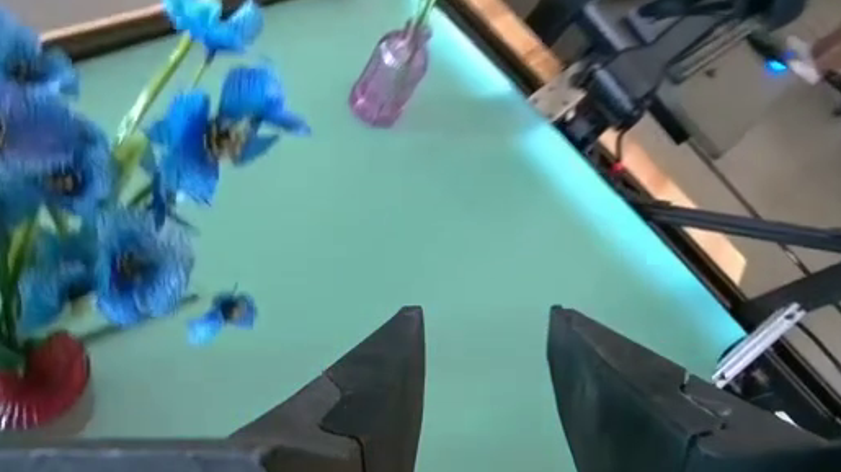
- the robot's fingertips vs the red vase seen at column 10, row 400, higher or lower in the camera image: higher
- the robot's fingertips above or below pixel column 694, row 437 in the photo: above
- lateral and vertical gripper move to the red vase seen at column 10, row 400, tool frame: 23.9cm to the left and 12.1cm down
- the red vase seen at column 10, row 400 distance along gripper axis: 13.3cm
